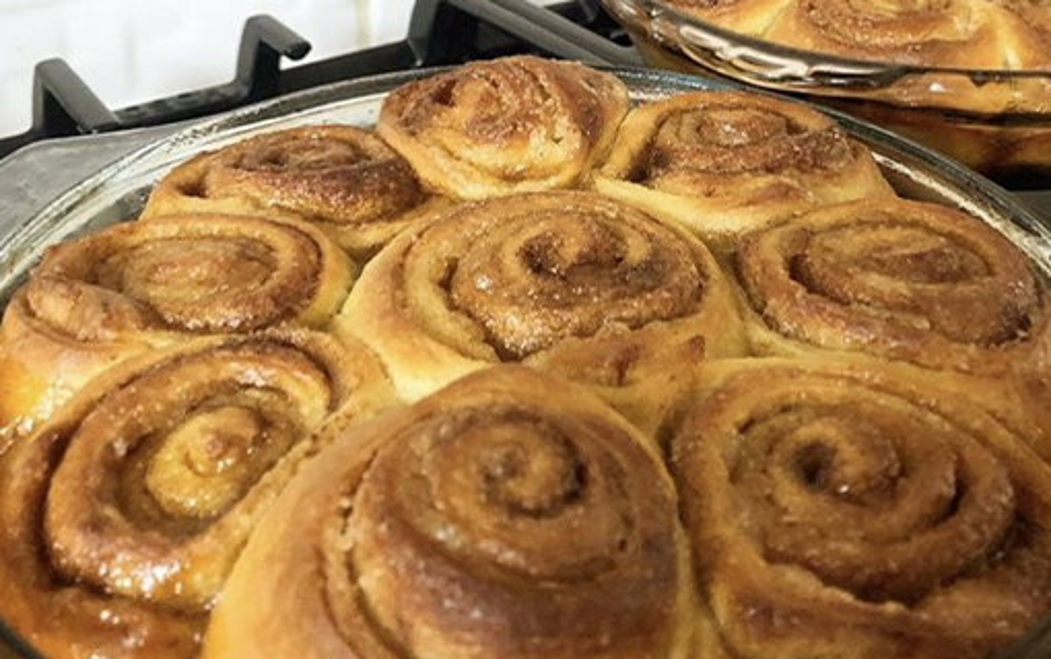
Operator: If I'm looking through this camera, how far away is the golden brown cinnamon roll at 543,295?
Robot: Approximately 43.3 centimeters.
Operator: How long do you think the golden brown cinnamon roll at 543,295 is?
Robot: Maybe 8.3 centimeters.
